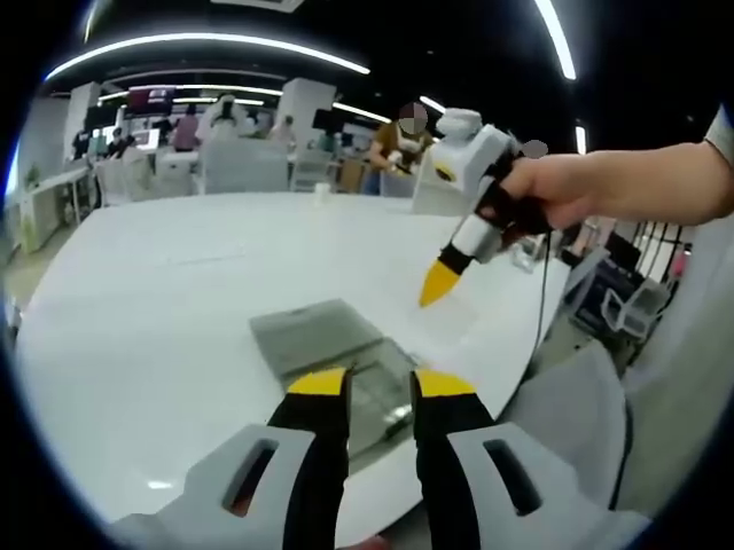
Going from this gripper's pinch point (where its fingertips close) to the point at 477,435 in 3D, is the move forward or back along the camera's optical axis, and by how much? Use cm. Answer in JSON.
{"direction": "back", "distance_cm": 7.2}

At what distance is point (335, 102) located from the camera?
462.0cm

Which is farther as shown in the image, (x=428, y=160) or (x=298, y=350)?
(x=428, y=160)

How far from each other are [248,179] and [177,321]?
1088mm

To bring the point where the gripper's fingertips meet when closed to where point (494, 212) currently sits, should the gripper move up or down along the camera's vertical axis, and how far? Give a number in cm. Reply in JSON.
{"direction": "up", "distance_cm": 9.6}

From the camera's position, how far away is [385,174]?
1573 mm

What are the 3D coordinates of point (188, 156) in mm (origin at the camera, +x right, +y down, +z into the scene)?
(-1997, -1160, 1805)

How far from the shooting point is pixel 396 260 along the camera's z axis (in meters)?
0.69

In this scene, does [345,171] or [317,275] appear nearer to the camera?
[317,275]

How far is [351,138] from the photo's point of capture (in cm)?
505.0

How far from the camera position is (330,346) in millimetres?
321

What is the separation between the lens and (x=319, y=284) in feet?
1.61

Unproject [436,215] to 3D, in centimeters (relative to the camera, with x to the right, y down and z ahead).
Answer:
(34.5, -29.5, 138.8)

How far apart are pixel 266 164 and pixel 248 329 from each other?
3.767 feet

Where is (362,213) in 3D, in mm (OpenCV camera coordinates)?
(-64, -229, 1050)

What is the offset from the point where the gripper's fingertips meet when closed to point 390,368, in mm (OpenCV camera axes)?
(21, 96, 205)

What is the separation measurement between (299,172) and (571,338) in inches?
150.75

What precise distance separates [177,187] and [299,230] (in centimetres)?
216.0

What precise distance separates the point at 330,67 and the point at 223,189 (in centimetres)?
450.9

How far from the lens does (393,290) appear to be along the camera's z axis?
0.54 m

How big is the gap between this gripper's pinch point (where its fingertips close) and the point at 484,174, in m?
0.17

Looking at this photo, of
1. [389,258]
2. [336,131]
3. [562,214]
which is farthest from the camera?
[336,131]

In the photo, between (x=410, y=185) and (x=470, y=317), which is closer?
(x=470, y=317)

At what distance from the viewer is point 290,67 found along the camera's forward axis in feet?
11.80

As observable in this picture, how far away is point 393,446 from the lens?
0.742ft

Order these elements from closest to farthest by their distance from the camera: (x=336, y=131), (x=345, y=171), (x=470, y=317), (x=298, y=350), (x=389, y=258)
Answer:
1. (x=298, y=350)
2. (x=470, y=317)
3. (x=389, y=258)
4. (x=336, y=131)
5. (x=345, y=171)

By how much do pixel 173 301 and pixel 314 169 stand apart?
2867 mm
